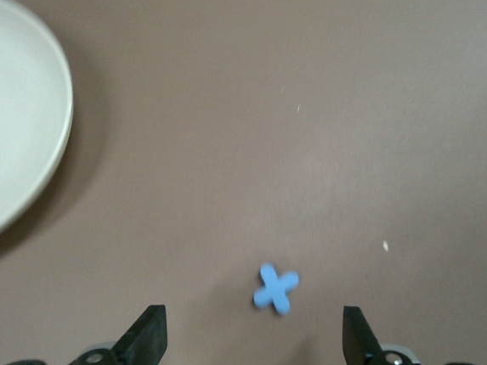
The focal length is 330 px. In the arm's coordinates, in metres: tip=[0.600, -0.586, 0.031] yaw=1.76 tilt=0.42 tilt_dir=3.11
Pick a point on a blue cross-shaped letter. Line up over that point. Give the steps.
Blue cross-shaped letter: pixel (275, 289)
Spot straight below the gripper: (252, 325)
Error right in the picture ~ 0.014 m
Error up in the picture ~ 0.021 m
Picture right, in the arm's axes = (cos(yaw), sin(yaw)) = (cos(1.76), sin(1.76)) = (-0.188, 0.982)
Picture up, in the arm's axes = (-sin(yaw), cos(yaw)) = (-0.982, -0.188)
Move = error right * picture right + error up * picture up = 0.014 * (-0.188, 0.982) + 0.021 * (-0.982, -0.188) = (-0.023, 0.010) m
New position = tip + move = (0.600, -0.586) + (-0.023, 0.010) = (0.577, -0.576) m
Length of the move = sqrt((-0.023)**2 + 0.010**2) = 0.025 m
Already lined up (within 0.02 m)? 0.025 >= 0.02, so no
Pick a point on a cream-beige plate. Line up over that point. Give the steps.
Cream-beige plate: pixel (25, 124)
Spot straight below the gripper: (252, 325)
Error right in the picture ~ -0.150 m
Error up in the picture ~ 0.129 m
Picture right, in the arm's axes = (cos(yaw), sin(yaw)) = (cos(1.76), sin(1.76)) = (-0.188, 0.982)
Picture up, in the arm's axes = (-sin(yaw), cos(yaw)) = (-0.982, -0.188)
Move = error right * picture right + error up * picture up = -0.150 * (-0.188, 0.982) + 0.129 * (-0.982, -0.188) = (-0.098, -0.172) m
New position = tip + move = (0.600, -0.586) + (-0.098, -0.172) = (0.502, -0.758) m
Length of the move = sqrt((-0.098)**2 + (-0.172)**2) = 0.198 m
Already lined up (within 0.02 m)? 0.198 >= 0.02, so no
